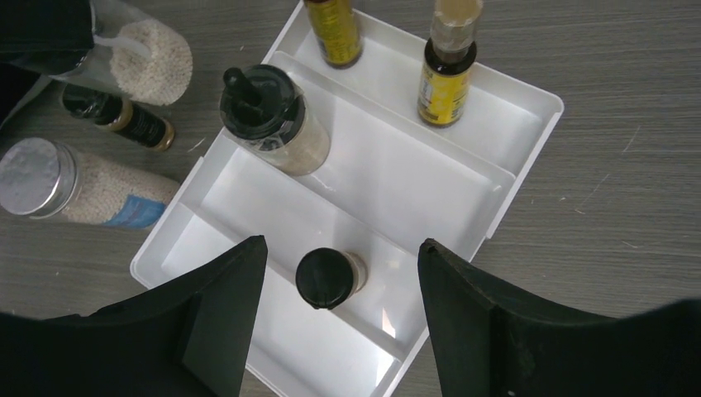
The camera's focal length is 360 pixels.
how far is the white tray seen at (412,182) away from the gripper tips
Use centimetres.

21.4 cm

From the tips of the fingers, how far forward along the approach axis is the small dark bottle seen at (110,111), in centimetres?

18.8 cm

how far left-right is the small dark bottle seen at (110,111) relative to the hand
Use centimetres.

21.0 cm to the left

